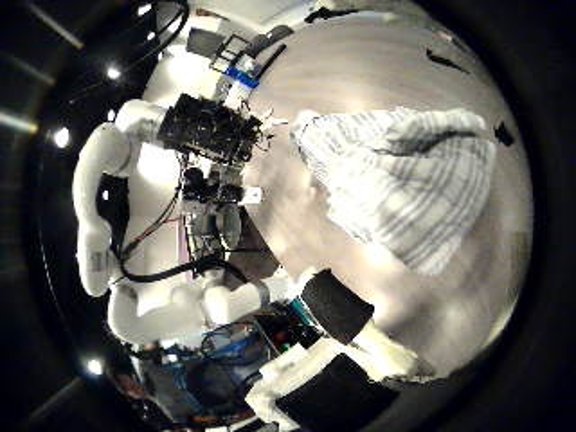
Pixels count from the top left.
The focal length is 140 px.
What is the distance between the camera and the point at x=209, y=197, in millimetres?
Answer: 208 millimetres
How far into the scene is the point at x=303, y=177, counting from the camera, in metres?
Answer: 0.390 metres
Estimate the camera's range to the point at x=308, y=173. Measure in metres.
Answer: 0.376 metres
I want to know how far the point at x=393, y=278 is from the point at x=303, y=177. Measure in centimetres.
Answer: 34.0 centimetres
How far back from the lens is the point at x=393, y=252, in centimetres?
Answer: 18.3 centimetres
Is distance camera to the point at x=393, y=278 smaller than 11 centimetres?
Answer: No
